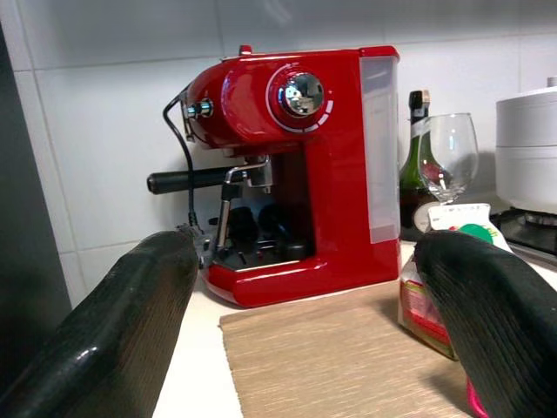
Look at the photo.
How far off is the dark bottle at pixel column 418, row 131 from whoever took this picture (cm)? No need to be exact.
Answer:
57 centimetres
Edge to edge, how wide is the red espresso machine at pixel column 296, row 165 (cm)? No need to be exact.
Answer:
31 centimetres
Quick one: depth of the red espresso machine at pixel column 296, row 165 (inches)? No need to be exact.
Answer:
17 inches
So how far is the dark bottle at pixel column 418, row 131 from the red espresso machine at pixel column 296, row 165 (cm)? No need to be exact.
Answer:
26 centimetres
